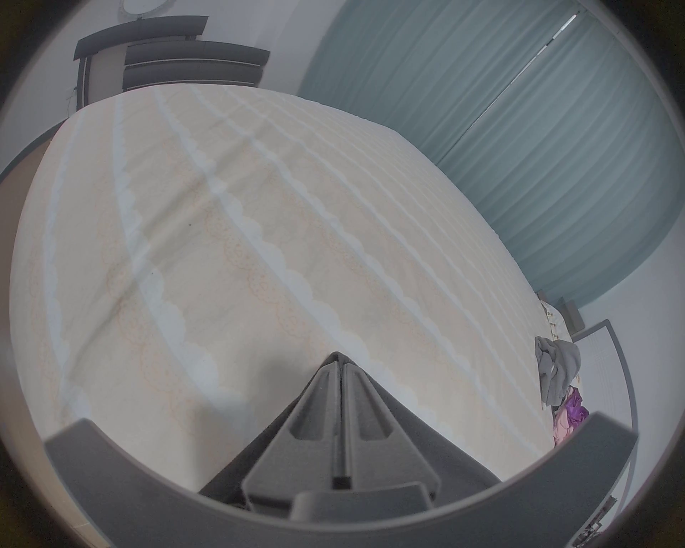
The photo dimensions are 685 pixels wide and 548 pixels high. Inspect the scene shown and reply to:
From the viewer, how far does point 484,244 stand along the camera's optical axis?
0.490 m

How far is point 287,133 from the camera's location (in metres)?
0.235

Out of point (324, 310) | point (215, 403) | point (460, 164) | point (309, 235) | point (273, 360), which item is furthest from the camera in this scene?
point (460, 164)

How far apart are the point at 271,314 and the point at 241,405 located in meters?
0.053

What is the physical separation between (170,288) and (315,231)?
115mm

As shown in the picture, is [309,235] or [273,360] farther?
[309,235]

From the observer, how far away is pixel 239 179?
144mm

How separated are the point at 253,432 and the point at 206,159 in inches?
8.60

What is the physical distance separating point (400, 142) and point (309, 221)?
2.964 feet

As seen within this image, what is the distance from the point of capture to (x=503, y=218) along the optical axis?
40.78 inches

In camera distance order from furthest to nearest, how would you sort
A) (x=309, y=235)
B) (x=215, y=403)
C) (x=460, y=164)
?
(x=460, y=164) > (x=309, y=235) > (x=215, y=403)

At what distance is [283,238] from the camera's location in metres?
0.137

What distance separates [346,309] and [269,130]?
0.270 m

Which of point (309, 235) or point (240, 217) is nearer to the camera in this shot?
point (240, 217)

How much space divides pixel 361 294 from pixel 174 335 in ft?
0.417

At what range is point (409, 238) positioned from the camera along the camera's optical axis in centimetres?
23.3

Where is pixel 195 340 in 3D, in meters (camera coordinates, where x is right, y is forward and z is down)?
(-0.075, 0.077, 0.034)

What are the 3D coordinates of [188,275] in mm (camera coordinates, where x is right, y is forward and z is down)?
(-90, 90, 1)

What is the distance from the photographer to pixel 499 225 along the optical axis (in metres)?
1.076

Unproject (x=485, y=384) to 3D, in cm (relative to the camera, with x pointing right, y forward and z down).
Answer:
(17.2, 16.6, 13.2)

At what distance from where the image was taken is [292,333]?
106 mm

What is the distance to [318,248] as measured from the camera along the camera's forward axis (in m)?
0.150

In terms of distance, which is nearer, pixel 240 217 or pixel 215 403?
pixel 215 403
